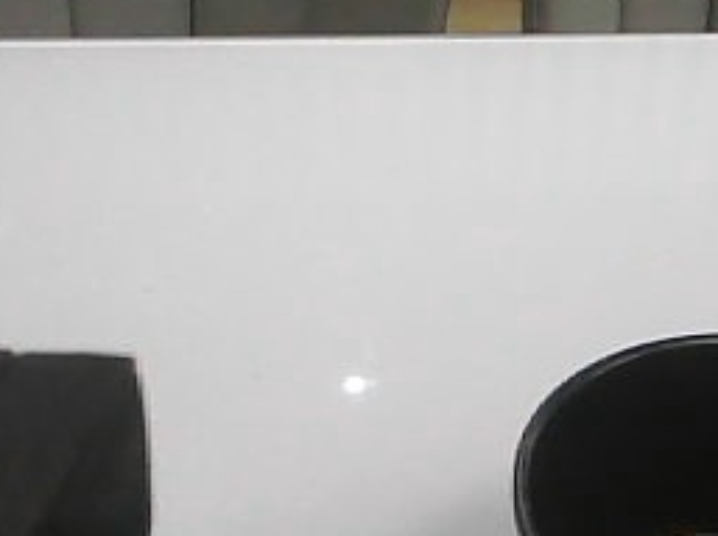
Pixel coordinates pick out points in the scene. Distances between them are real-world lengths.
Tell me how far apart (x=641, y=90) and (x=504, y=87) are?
90 mm

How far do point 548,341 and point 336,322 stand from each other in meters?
0.096

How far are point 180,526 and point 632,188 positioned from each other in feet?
1.122

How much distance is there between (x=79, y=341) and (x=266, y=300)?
83 mm

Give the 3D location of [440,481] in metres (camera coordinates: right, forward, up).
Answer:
(0.031, 0.533, -0.081)

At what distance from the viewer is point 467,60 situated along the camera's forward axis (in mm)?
891

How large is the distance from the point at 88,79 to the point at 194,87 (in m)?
0.062

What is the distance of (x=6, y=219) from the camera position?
0.702 meters

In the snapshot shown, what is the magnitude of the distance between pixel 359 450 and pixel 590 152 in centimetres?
30.1

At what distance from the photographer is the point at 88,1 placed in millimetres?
1354

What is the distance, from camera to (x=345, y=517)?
0.517 meters

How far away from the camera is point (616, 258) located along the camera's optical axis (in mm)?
683

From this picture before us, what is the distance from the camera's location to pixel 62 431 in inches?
3.86

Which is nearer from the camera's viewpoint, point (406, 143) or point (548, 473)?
point (548, 473)

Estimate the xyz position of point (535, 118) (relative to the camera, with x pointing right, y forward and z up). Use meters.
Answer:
(0.105, 0.820, 0.090)

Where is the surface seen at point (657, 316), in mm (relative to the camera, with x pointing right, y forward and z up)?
(140, 637, -24)

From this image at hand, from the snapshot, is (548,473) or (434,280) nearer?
(548,473)

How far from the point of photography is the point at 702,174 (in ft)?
2.503

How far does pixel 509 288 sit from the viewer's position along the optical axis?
0.656 m

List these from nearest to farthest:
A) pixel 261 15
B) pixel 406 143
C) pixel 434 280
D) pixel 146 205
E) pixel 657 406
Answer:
pixel 657 406, pixel 434 280, pixel 146 205, pixel 406 143, pixel 261 15

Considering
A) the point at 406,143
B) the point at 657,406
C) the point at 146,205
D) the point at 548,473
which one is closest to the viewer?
the point at 548,473

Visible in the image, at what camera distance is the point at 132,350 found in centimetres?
61.0

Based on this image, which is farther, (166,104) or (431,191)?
(166,104)
